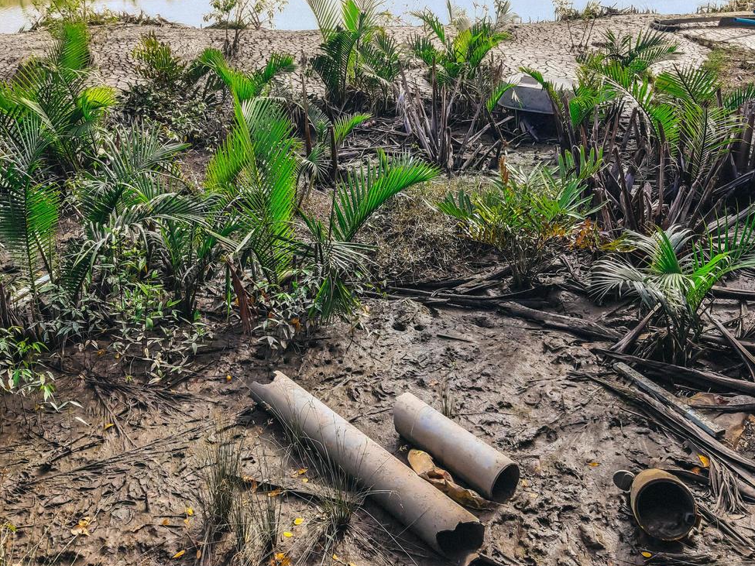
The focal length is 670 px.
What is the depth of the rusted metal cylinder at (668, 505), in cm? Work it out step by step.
Opposite edges: (664, 470), (664, 541)
Actual size: about 27.8 cm
Apparent size = 541 - 470 = 71 px
Depth = focal length * actual size / apparent size = 670 * 27.8 / 71 = 262.3 cm
